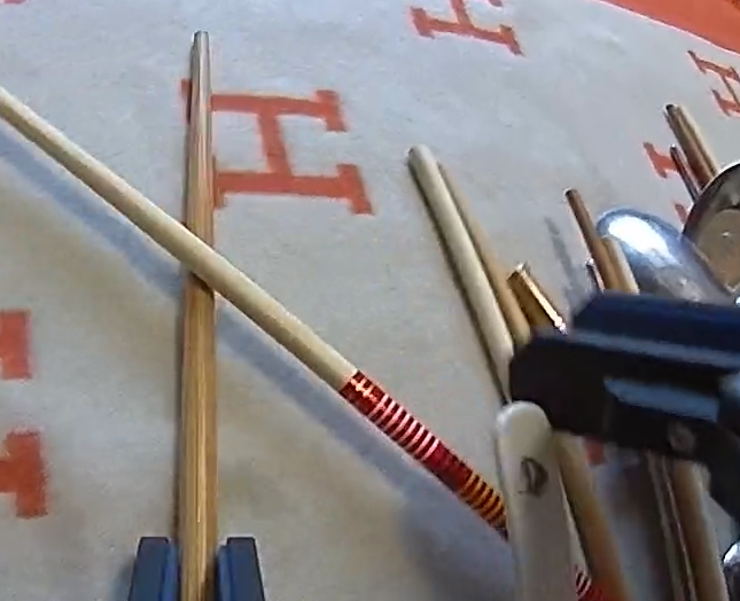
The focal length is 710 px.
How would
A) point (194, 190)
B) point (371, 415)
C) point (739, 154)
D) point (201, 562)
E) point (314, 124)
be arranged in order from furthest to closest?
point (739, 154) > point (314, 124) > point (194, 190) > point (371, 415) > point (201, 562)

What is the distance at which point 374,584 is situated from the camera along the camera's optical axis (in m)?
0.136

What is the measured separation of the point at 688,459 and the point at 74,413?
4.59 inches

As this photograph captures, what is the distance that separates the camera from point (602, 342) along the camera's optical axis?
128 mm

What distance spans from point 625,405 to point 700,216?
12.6cm

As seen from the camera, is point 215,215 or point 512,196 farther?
point 512,196

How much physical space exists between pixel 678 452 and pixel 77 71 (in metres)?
0.170

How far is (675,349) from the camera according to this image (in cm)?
12.3

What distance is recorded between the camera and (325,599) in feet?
0.428

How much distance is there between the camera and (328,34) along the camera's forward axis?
217 mm

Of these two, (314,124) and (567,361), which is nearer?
(567,361)

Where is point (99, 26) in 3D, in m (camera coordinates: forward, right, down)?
(0.185, -0.075, -0.082)

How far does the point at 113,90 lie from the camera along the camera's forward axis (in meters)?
0.174

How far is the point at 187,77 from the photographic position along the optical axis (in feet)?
0.608

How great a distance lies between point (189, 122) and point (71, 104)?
0.031 metres

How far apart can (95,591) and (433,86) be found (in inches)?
7.01

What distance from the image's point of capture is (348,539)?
5.46 inches

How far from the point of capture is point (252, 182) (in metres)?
0.175

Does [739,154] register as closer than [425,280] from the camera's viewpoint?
No

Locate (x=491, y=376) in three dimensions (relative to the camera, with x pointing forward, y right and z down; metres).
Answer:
(0.173, 0.031, 0.018)

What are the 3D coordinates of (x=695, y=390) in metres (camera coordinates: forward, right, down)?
(0.116, 0.059, 0.014)

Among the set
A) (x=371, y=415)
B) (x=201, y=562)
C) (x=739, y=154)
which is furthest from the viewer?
(x=739, y=154)
